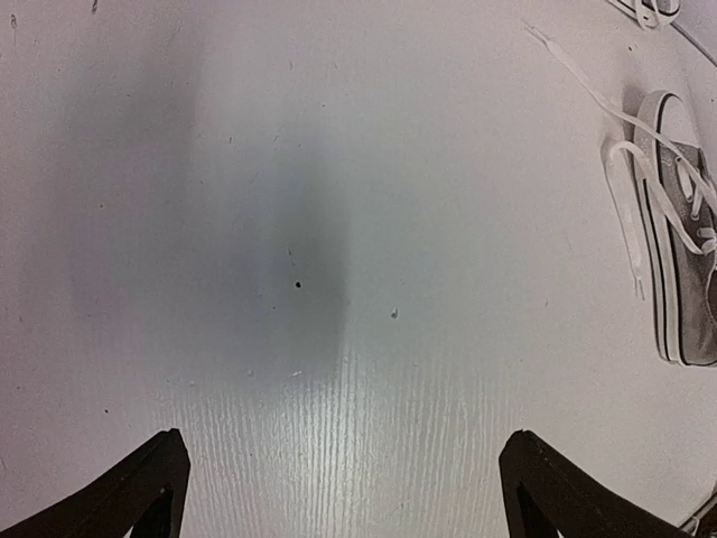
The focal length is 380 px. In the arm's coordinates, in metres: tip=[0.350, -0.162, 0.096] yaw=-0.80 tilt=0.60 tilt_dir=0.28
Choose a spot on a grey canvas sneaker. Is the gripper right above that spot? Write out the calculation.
Grey canvas sneaker: at (670, 279)
Where the gripper would land: (293, 379)
Gap right in the image ≈ 0.328 m
Gap up in the image ≈ 0.048 m
Image right, in the arm's axes = (cos(yaw), sin(yaw)) = (cos(-0.80), sin(-0.80)) = (0.697, -0.717)
Image up, in the arm's axes = (-sin(yaw), cos(yaw)) = (0.717, 0.697)
Move = gap right × image right + gap up × image up = 0.328 × (0.697, -0.717) + 0.048 × (0.717, 0.697) = (0.263, -0.202) m
Goal = tip + move = (0.350, -0.162) + (0.263, -0.202) = (0.613, -0.364) m
Length of the move = √(0.263² + (-0.202)²) = 0.332 m
Lined up (within 0.02 m)? 0.332 ≥ 0.02, so no
